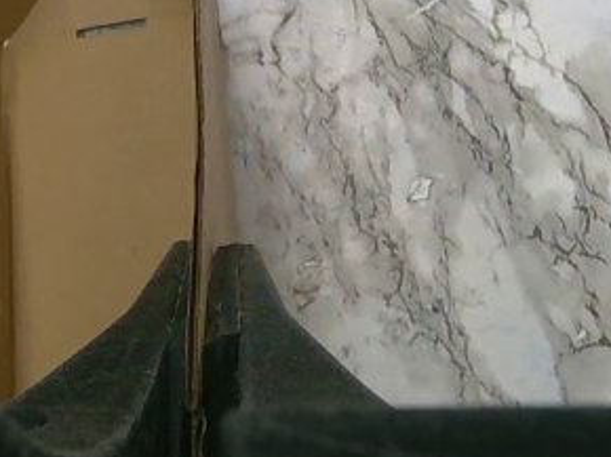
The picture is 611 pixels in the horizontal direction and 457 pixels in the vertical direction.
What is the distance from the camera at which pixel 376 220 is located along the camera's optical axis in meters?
0.304

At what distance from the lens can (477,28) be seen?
32.2 cm

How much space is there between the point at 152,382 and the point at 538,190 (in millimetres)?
239

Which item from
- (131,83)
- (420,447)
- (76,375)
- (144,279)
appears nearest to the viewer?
(420,447)

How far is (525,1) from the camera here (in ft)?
1.060

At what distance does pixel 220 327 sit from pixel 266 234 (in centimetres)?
20.6

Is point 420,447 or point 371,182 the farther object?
point 371,182

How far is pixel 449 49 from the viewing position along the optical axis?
0.321 m

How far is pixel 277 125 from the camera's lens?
319 millimetres

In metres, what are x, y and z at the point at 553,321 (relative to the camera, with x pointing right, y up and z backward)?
(0.083, -0.031, -0.288)

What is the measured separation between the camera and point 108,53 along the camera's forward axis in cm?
32.2

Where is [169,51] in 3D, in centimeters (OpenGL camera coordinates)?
(-5.4, 7.0, -32.0)

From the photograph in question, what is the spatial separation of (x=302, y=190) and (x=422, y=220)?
0.148ft

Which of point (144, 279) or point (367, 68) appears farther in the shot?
point (367, 68)

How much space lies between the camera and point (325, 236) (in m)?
0.304

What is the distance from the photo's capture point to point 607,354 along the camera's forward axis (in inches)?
11.17

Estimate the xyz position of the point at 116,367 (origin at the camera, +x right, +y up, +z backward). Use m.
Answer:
(-0.020, -0.015, -0.089)

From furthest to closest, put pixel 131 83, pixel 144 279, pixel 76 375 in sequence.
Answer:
1. pixel 131 83
2. pixel 144 279
3. pixel 76 375

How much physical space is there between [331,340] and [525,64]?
127 millimetres

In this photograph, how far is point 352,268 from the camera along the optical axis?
300 millimetres

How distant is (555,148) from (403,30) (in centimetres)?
7.4

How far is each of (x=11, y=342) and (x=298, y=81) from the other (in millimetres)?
145

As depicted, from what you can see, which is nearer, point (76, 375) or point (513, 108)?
point (76, 375)
